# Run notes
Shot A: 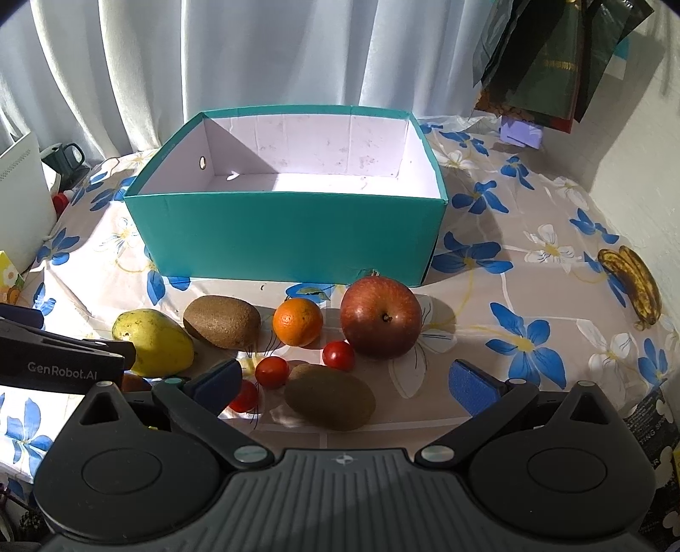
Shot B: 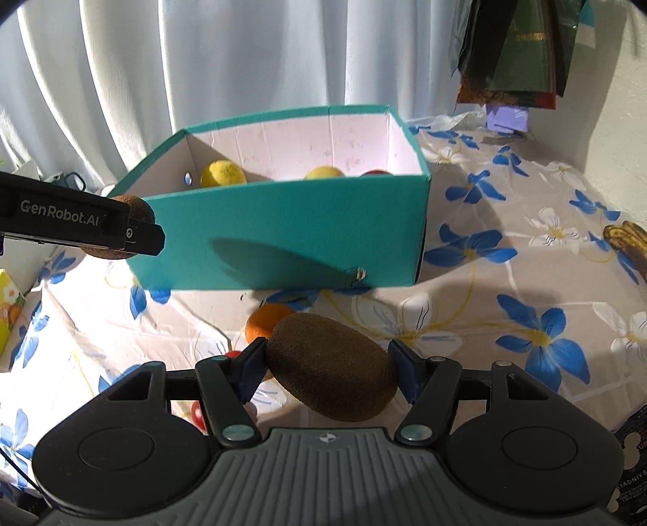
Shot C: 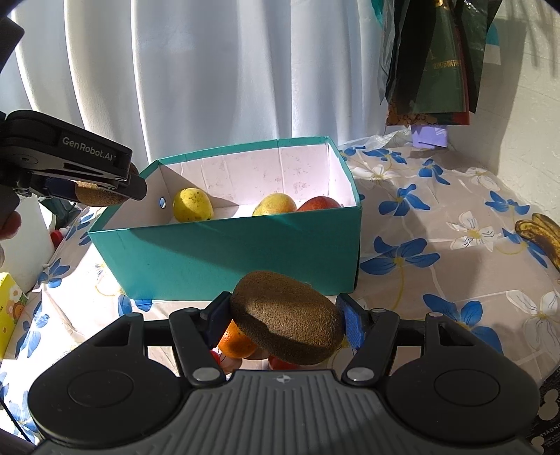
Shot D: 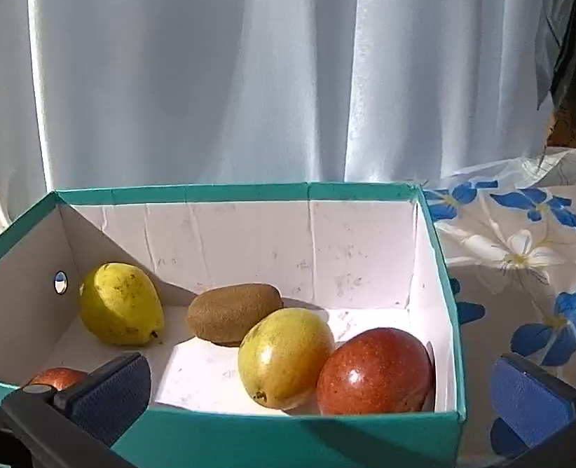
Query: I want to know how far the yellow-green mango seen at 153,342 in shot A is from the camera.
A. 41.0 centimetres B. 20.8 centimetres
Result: B.
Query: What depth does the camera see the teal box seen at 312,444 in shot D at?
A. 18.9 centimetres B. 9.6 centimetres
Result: A.
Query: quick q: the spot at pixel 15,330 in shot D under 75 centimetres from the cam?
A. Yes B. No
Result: A.
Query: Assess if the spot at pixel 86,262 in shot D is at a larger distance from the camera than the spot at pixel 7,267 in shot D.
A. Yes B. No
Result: A.
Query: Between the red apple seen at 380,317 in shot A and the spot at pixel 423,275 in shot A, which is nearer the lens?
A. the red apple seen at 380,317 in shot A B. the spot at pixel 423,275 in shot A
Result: A.
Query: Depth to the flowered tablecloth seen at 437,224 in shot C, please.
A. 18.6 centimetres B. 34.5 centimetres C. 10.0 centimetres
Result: B.
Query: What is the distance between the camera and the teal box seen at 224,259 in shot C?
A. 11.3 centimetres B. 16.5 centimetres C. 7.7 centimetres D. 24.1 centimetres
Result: D.
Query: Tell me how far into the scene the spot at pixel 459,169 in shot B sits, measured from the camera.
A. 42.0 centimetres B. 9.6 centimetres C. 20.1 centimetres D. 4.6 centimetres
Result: A.
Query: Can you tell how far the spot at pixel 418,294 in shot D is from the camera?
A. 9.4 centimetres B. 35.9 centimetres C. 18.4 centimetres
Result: B.
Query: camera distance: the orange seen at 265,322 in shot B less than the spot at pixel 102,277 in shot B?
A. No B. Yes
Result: B.
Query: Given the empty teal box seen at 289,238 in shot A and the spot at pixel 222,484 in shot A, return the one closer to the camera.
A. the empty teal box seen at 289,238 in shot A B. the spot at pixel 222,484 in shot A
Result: B.
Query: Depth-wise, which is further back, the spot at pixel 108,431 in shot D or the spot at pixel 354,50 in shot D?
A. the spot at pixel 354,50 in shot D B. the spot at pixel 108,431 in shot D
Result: A.
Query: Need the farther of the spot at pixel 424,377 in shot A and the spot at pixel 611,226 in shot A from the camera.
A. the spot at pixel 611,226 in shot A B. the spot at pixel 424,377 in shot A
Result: A.
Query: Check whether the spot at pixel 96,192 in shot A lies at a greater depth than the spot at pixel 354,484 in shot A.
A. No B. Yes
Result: B.
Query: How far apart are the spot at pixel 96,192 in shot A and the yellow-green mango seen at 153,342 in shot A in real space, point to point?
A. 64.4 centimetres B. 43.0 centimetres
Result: B.
